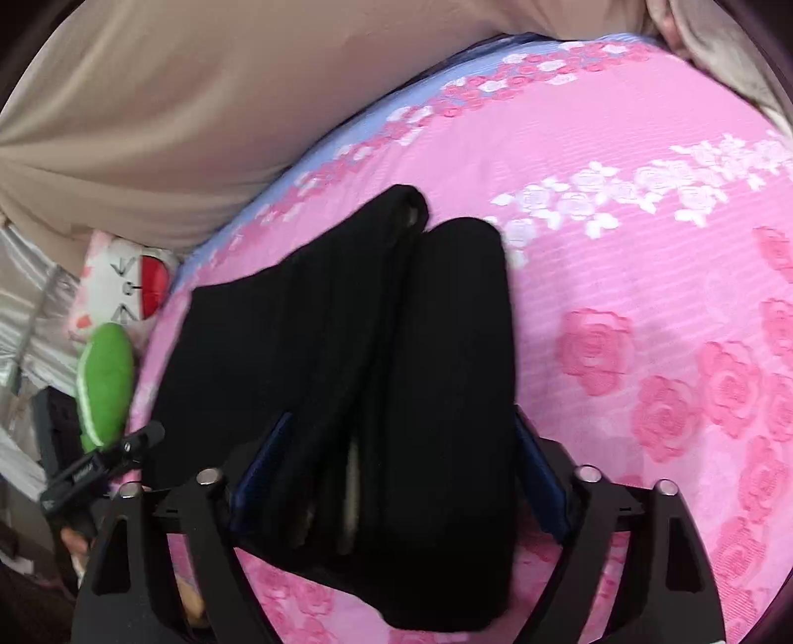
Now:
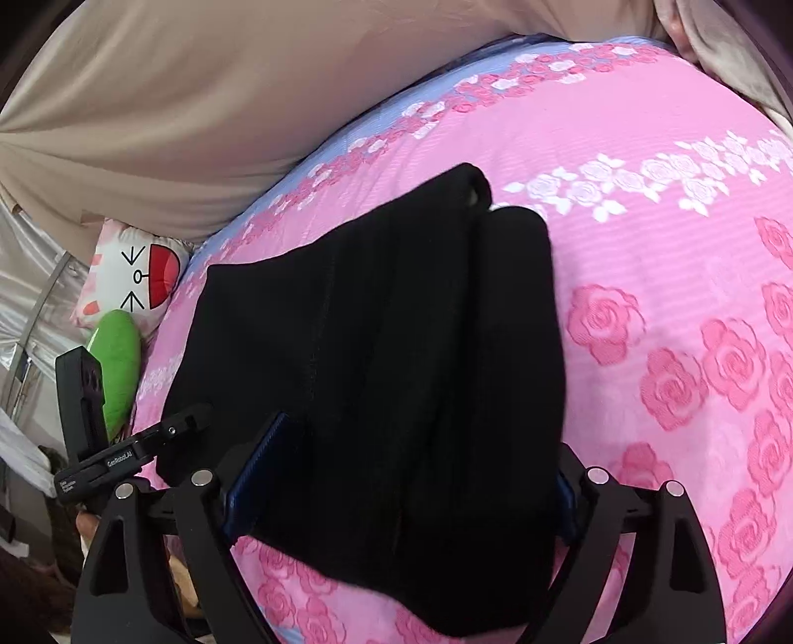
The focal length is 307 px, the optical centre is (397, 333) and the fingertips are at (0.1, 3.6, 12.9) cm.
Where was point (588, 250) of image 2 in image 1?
[581, 270]
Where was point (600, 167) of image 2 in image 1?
[593, 176]
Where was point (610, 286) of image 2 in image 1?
[603, 309]
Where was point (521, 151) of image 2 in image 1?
[510, 159]
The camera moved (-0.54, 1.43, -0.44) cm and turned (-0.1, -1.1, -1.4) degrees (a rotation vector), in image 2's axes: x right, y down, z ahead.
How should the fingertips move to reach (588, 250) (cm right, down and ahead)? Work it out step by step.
Match in image 1: (581, 270)
Lens distortion: too large to triangulate
Estimated depth ≈ 13.8 cm
Right of the camera ≈ 10.3 cm
Down from the camera ≈ -4.5 cm
From the fingertips = (right, down, depth) − fingertips = (10.3, -4.5, 13.8) − (0.1, 3.6, 12.9) = (10.2, -8.1, 0.9) cm
Would closing now pinch that exact spot? no
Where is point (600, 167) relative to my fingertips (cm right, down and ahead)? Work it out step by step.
Match in image 1: (593, 176)
Lens distortion: too large to triangulate
Estimated depth ≈ 15.9 cm
Right of the camera ≈ 14.5 cm
Down from the camera ≈ -11.9 cm
From the fingertips = (right, down, depth) − fingertips = (14.5, -11.9, 15.9) − (0.1, 3.6, 12.9) = (14.4, -15.5, 3.0) cm
Would closing now pinch that exact spot? no
